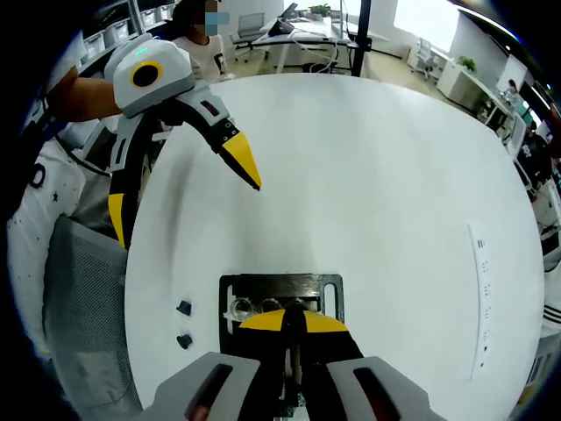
Prompt: distance camera the spot at (230, 301)
Response: approximately 18.9 cm

Prompt: need distance the spot at (323, 176) to the vials at (241, 307)
Response: approximately 19.5 cm

Prompt: What is the direct line distance between the spot at (160, 260) and the spot at (230, 301)?
Response: approximately 12.2 cm

Prompt: Report the depth value at the vials at (241, 307).
Response: approximately 14.8 cm

Prompt: Which is the more distant of the spot at (310, 98) and the spot at (288, 266)?
Response: the spot at (310, 98)

Prompt: What is the Euclidean distance between the spot at (310, 98) and the spot at (351, 321)?
Response: approximately 40.7 cm

Prompt: need distance the spot at (346, 134) to the spot at (288, 266)
Response: approximately 23.8 cm

